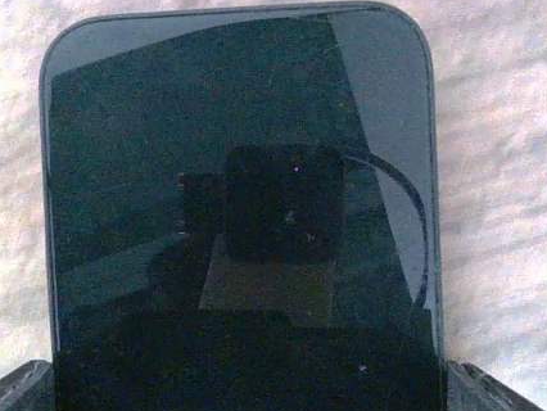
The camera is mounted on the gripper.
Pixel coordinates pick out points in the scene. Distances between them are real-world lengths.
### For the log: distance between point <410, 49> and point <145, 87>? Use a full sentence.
Point <410, 49> and point <145, 87> sit about 4.6 centimeters from each other.

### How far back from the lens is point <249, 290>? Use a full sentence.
The estimated depth of point <249, 290> from the camera is 8.7 centimeters.

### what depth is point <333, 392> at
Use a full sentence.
Point <333, 392> appears at a camera distance of 8.8 centimeters.

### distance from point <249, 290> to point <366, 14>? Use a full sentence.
Point <366, 14> lies at a distance from point <249, 290> of about 5.1 centimeters.

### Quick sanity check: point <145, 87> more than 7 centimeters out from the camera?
yes

